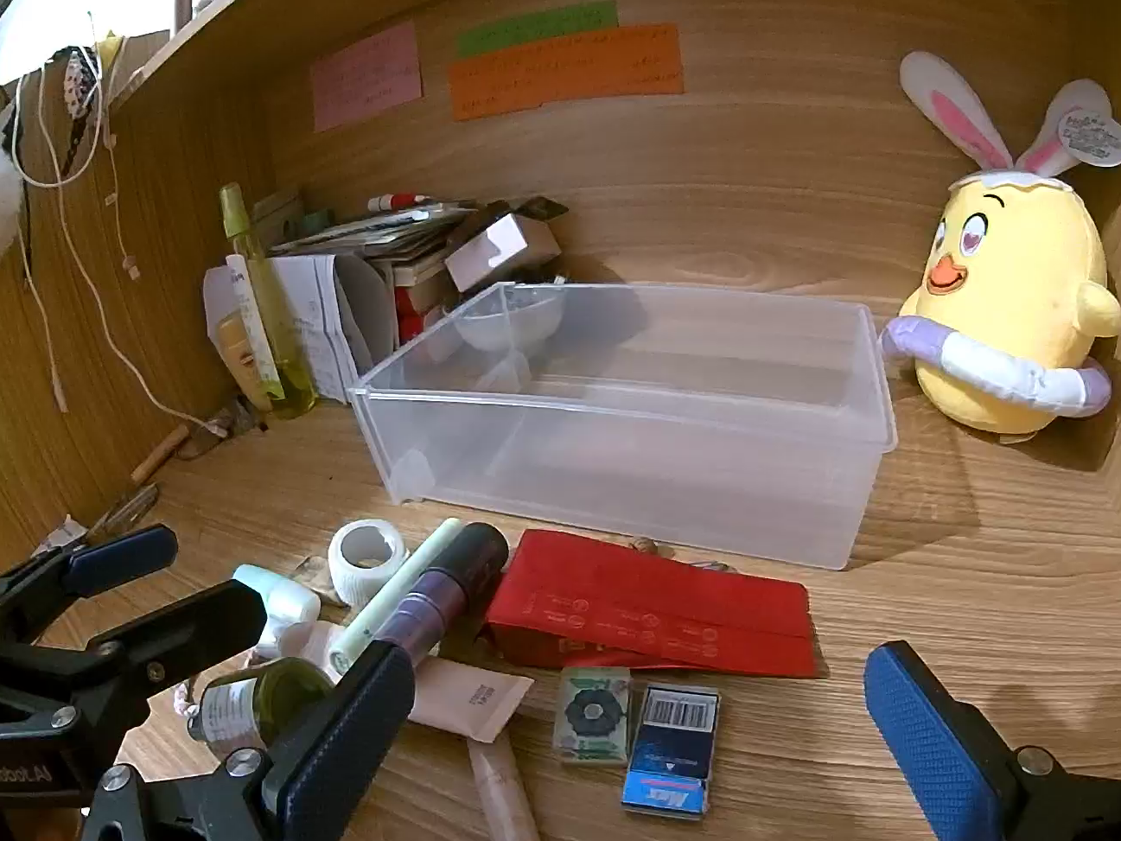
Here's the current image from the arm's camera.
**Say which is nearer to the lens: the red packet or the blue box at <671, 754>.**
blue box

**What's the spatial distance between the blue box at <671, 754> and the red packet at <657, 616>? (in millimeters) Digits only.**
55

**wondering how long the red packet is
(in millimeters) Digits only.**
128

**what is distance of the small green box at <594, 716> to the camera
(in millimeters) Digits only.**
173

